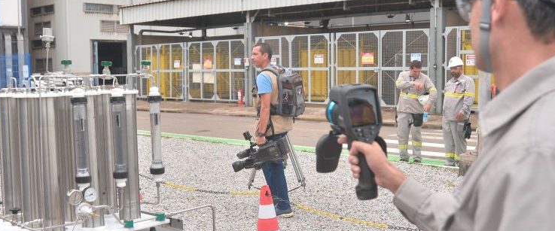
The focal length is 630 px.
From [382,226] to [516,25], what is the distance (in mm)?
5281

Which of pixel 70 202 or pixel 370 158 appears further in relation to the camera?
pixel 70 202

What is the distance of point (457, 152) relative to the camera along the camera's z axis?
35.5 feet

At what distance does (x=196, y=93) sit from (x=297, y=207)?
2105cm

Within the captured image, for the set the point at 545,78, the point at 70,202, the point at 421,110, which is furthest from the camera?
the point at 421,110

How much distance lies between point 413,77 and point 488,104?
32.9ft

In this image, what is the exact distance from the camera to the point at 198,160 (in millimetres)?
11333

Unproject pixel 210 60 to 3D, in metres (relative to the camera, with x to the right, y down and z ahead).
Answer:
(-2.88, -2.36, 27.21)

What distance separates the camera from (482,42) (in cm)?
146

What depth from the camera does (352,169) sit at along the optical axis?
1.91 metres

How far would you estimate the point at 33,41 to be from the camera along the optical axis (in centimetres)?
4705

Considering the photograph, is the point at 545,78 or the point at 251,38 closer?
the point at 545,78

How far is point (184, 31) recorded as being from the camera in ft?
112

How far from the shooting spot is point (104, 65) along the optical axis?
175 inches

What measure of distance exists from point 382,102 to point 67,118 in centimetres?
1838

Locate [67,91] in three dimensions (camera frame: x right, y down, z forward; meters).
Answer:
(-1.11, -0.13, 3.36)

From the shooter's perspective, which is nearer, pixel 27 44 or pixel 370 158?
pixel 370 158

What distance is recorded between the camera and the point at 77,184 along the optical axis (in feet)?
10.7

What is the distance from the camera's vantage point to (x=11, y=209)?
3337 mm

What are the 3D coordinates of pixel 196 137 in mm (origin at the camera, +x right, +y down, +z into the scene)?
(-1912, 520, 15032)

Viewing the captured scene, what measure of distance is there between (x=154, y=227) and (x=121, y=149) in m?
0.50

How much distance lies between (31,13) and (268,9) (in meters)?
28.1

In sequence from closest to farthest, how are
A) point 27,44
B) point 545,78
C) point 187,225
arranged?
point 545,78 → point 187,225 → point 27,44
